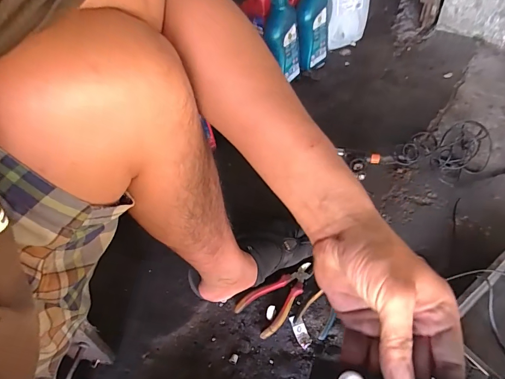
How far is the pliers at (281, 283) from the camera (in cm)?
71.3
